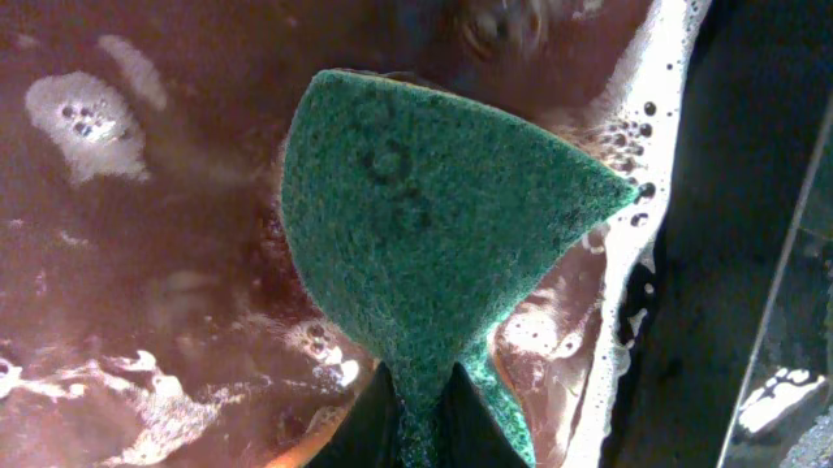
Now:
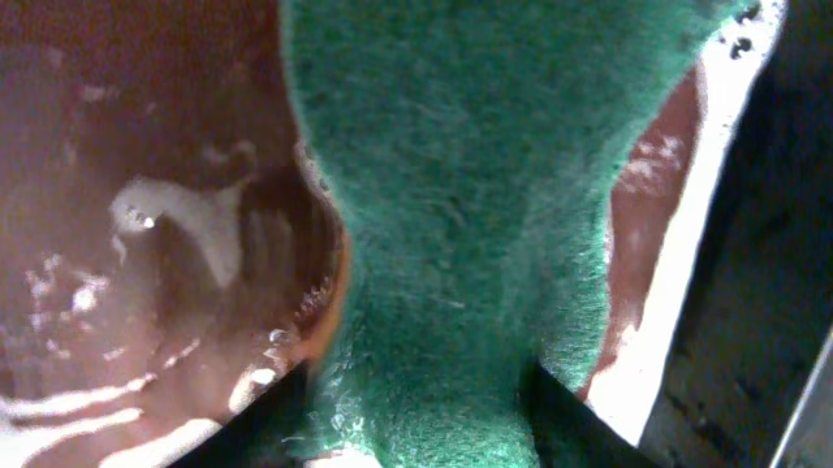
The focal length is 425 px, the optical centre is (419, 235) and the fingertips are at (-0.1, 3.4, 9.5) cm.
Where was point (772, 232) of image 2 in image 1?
[670, 376]
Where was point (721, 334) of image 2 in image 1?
[642, 455]
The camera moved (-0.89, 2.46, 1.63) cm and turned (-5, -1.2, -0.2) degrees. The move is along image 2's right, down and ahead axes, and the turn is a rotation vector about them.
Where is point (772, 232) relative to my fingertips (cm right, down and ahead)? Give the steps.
In image 1: (670, 376)
Lens distortion: small
With the camera's turn undone = (670, 376) rotated by (5, 1.2, 0.2) degrees = (675, 338)
Parallax in y = 338 − 232 = 106 px
Pixels from centre = 338 − 235 = 103 px
Depth = (focal length × move down − pixels from centre × move ahead) ÷ parallax = (425 × 2.46 − 103 × 1.63) ÷ 106 = (1045.5 − 167.89) ÷ 106 = 877.61 ÷ 106 = 8.3 cm
Right of the camera = (x − centre x) × depth ÷ focal length = (772 − 419) × 8.3 ÷ 425 = 6.9 cm
Down from the camera = (y − centre y) × depth ÷ focal length = (232 − 235) × 8.3 ÷ 425 = -0.1 cm
Offset = (right, down, depth) − fingertips = (6.9, -0.1, 8.3) − (-0.1, 3.4, 9.5) = (7.0, -3.5, -1.2) cm
Between the fingers? no
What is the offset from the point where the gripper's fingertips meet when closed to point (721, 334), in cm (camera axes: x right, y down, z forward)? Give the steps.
In image 1: (642, 455)
Lens distortion: small
With the camera's turn undone = (642, 455) rotated by (5, 1.2, 0.2) degrees = (644, 413)
Parallax in y = 413 − 334 = 79 px
Pixels from centre = 413 − 235 = 178 px
Depth = (focal length × move down − pixels from centre × move ahead) ÷ parallax = (425 × 2.46 − 178 × 1.63) ÷ 79 = (1045.5 − 290.14) ÷ 79 = 755.36 ÷ 79 = 9.6 cm
Right of the camera = (x − centre x) × depth ÷ focal length = (721 − 419) × 9.6 ÷ 425 = 6.8 cm
Down from the camera = (y − centre y) × depth ÷ focal length = (334 − 235) × 9.6 ÷ 425 = 2.2 cm
Offset = (right, down, depth) − fingertips = (6.8, 2.2, 9.6) − (-0.1, 3.4, 9.5) = (6.9, -1.2, 0.1) cm
Between the fingers? no
